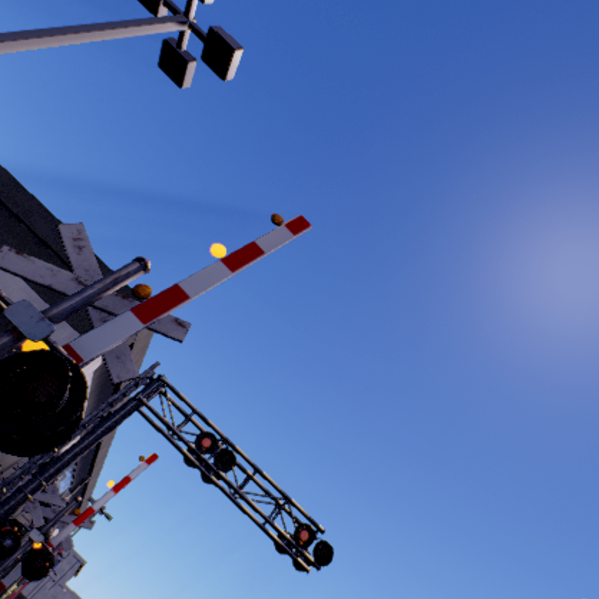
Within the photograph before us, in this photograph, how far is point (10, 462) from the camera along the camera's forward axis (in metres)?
18.6

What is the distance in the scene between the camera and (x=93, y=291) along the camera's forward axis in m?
4.87

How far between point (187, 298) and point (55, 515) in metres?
12.4

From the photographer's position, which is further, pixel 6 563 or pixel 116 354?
pixel 6 563

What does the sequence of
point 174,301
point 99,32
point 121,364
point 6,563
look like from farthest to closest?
1. point 6,563
2. point 99,32
3. point 174,301
4. point 121,364

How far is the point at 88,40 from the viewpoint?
7.57 m

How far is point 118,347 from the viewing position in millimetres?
4892

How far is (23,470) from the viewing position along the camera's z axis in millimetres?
12765

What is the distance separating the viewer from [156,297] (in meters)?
5.18

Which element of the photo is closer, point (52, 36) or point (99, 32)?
point (52, 36)

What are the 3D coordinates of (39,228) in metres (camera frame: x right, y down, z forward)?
(-9.41, -2.61, 18.04)

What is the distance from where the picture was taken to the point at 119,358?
484 cm

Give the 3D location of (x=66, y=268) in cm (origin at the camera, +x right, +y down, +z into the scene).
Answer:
(-840, -113, 1791)

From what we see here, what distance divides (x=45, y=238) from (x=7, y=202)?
6.28 feet

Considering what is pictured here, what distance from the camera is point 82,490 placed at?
37.9 m

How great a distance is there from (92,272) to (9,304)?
933mm

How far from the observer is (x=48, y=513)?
1426 centimetres

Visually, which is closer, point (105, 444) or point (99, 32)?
point (99, 32)

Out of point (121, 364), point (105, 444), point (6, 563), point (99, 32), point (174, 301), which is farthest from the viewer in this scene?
point (105, 444)

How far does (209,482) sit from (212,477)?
482mm

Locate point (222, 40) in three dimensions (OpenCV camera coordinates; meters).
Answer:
(-1.34, -4.71, 8.56)

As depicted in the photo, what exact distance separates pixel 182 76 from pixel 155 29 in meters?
1.23

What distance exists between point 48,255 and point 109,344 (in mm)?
15168
